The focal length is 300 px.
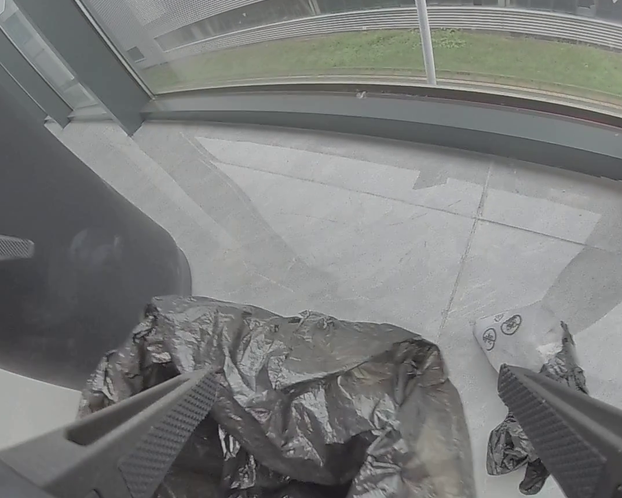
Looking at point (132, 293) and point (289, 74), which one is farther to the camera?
point (289, 74)

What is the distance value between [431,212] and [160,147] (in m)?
0.81

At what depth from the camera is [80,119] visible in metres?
1.61

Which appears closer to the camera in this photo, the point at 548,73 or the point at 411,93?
the point at 548,73

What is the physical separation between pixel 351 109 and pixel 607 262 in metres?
0.47

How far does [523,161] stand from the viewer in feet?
1.22

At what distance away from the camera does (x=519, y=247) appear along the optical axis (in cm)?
32.7

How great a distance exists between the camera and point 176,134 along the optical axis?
0.84m

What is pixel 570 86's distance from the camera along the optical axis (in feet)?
0.98

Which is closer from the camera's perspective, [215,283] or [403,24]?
[403,24]

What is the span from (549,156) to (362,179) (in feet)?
0.96

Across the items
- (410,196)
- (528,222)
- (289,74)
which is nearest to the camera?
(528,222)

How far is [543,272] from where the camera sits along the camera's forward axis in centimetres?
30.2

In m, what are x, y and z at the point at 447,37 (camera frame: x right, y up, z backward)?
(0.195, 0.309, -0.351)

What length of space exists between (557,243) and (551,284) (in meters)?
0.06

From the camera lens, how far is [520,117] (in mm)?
359

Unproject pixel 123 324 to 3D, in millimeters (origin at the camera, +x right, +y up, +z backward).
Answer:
(-249, -102, -368)

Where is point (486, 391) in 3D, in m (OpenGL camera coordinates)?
(0.184, -0.158, -0.279)

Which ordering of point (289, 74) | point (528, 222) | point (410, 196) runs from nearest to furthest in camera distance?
point (528, 222), point (410, 196), point (289, 74)

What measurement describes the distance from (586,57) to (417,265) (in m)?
0.37

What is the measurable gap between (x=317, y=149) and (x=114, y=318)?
0.43 m

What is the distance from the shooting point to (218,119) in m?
0.74

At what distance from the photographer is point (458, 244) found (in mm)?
365
